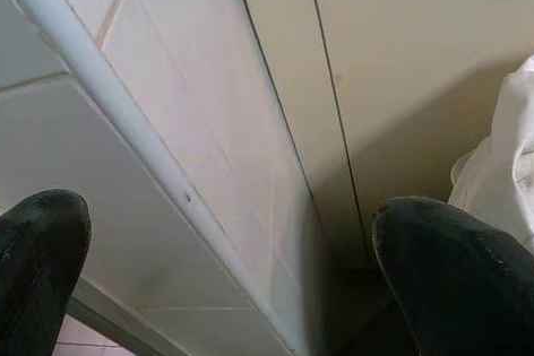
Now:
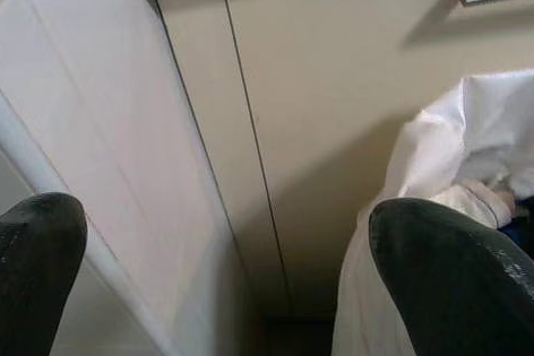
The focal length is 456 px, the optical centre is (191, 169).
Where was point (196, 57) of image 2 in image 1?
[274, 20]
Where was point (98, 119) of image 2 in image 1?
[199, 100]
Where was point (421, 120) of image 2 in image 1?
[528, 70]
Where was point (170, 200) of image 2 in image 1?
[259, 168]
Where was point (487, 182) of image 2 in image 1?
out of view
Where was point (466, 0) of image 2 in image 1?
out of view
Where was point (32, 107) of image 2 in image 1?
[151, 101]
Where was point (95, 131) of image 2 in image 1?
[198, 113]
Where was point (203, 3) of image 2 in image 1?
out of view
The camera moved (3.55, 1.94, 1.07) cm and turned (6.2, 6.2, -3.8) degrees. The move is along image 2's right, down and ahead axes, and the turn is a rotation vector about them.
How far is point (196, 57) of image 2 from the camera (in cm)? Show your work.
In image 1: (274, 20)
Lens distortion: small
With the camera's turn undone = (274, 20) rotated by (-6.2, -6.2, 3.8) degrees = (230, 79)
Shift in x = 230 - 196 = 34 px
Pixels from centre = 230 - 191 = 39 px
Depth = (focal length × move right - pixels from centre × move ahead) / shift = (456 × 3.55 - 39 × 1.07) / 34 = (1618.8 - 41.73) / 34 = 1577.07 / 34 = 46.4 cm
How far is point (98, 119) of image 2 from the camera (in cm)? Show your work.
In image 1: (199, 100)
Lens distortion: small
With the camera's turn undone = (199, 100) rotated by (-6.2, -6.2, 3.8) degrees = (153, 149)
Shift in x = 153 - 98 = 55 px
Pixels from centre = 153 - 191 = -38 px
Depth = (focal length × move right - pixels from centre × move ahead) / shift = (456 × 3.55 - (-38) × 1.07) / 55 = (1618.8 - (-40.66)) / 55 = 1659.46 / 55 = 30.2 cm
